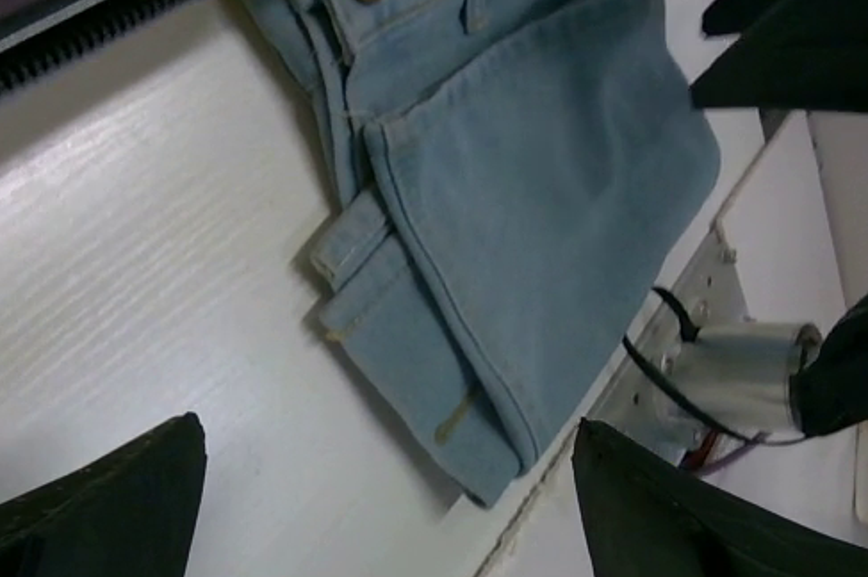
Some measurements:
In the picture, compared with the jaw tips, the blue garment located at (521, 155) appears higher.
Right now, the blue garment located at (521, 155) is 21.4 centimeters from the gripper tips.
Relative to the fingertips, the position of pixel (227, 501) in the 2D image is lower.
